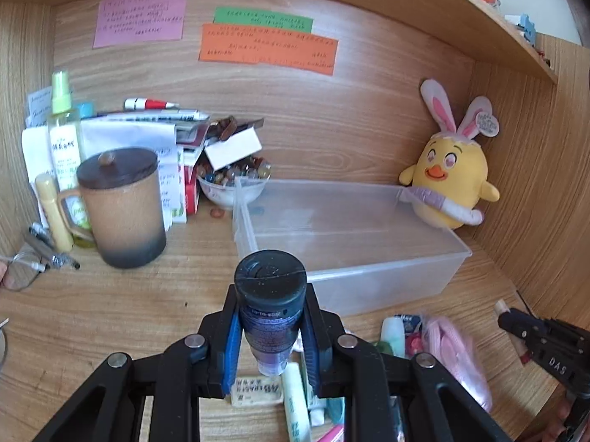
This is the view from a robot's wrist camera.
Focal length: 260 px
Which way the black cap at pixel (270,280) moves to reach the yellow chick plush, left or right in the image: right.
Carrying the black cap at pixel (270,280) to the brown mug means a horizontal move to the left in the frame.
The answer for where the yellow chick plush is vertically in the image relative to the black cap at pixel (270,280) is up.
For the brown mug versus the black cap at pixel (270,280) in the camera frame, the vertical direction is up.
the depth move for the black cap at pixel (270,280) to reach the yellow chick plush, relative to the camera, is farther
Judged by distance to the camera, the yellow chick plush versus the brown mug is farther.
